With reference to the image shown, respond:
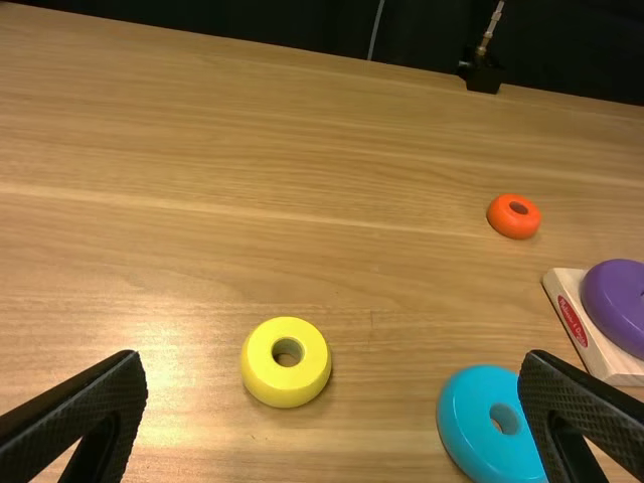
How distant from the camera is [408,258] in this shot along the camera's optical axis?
0.30m

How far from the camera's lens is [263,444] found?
190 mm

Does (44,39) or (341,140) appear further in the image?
(44,39)

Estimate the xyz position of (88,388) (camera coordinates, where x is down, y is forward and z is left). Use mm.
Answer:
(26, 68, 41)

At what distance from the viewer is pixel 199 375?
208 mm

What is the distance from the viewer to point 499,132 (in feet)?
1.56

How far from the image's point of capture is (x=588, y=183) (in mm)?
425

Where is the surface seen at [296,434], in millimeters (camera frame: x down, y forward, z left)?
(97, 195, 15)

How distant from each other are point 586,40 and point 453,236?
58.1 centimetres

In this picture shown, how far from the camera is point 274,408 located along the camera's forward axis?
203 millimetres

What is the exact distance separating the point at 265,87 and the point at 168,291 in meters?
0.30

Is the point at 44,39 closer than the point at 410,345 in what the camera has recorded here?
No

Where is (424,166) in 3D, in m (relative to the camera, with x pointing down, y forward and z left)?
(-0.073, 0.392, -0.098)

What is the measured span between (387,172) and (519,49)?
0.48 m

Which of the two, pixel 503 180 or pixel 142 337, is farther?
pixel 503 180

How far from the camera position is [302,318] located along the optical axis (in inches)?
9.60

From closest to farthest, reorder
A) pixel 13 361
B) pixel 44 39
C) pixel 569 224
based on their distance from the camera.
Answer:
pixel 13 361 < pixel 569 224 < pixel 44 39

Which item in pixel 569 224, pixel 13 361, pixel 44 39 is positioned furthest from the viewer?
pixel 44 39

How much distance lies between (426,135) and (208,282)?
0.982 feet

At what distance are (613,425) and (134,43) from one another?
0.57 metres

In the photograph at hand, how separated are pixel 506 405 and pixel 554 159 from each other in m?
0.35

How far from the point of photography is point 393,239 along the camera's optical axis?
1.012 ft

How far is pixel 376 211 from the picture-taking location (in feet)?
1.08
